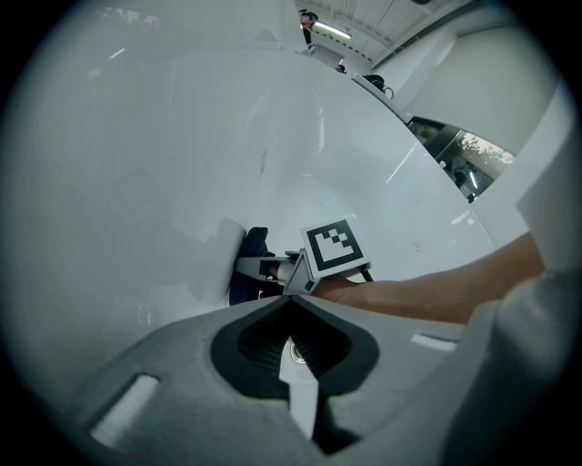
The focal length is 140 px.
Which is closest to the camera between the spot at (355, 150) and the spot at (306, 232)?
The spot at (306, 232)

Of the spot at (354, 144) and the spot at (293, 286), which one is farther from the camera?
The spot at (354, 144)

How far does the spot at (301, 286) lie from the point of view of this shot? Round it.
14 centimetres

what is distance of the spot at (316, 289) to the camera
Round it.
14 centimetres

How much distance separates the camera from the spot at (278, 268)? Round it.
18 centimetres

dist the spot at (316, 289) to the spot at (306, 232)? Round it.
7 centimetres

